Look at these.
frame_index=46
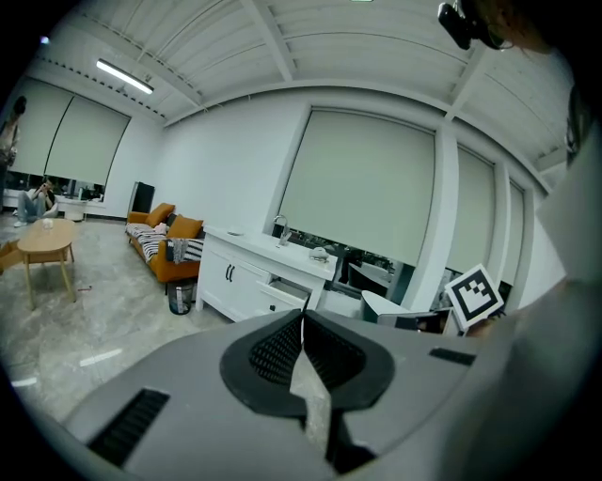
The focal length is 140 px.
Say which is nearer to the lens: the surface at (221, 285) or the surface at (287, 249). The surface at (221, 285) sits closer.
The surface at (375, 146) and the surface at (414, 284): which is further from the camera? The surface at (375, 146) is further.
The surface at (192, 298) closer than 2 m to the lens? Yes
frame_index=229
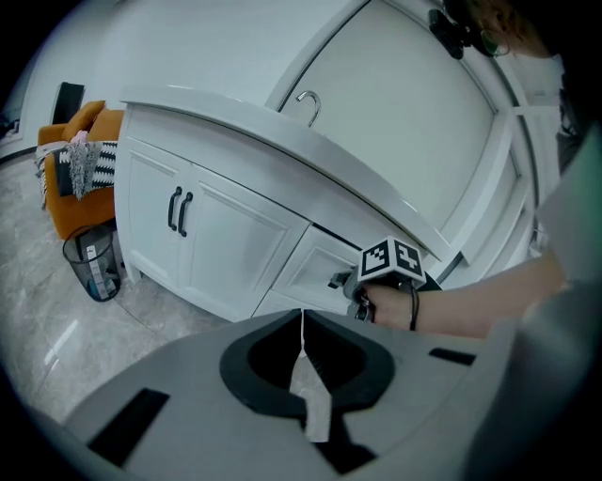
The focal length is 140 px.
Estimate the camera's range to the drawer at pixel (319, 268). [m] 0.35 m or so.
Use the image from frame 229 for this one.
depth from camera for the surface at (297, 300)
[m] Its depth is about 0.41 m.
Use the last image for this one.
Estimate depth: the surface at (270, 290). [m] The depth is 0.40 m.
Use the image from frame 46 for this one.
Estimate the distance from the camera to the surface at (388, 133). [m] 1.27 m from the camera.
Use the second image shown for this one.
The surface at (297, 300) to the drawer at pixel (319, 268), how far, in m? About 0.14 m.
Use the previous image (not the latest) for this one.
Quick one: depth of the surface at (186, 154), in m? 1.97 m, roughly.
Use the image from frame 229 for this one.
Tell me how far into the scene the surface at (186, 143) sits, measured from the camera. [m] 0.22 m from the camera.
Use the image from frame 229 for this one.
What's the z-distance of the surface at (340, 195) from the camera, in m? About 0.27 m.
